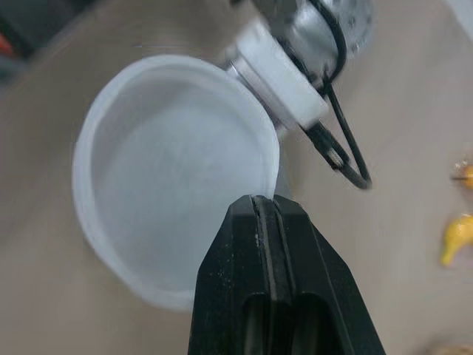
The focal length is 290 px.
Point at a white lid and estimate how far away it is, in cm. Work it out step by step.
Location: (174, 174)
Edge pixels: (103, 260), (233, 78)
Apparent span = √((233 − 103)² + (260 − 78)²) = 224 px
Real span ≈ 7.5 cm
Distance from the camera = focal length × real span ÷ apparent span = 290 × 7.5 ÷ 224 = 9.7 cm
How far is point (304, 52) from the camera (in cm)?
18.4
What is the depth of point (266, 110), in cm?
11.4
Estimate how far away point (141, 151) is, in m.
0.103
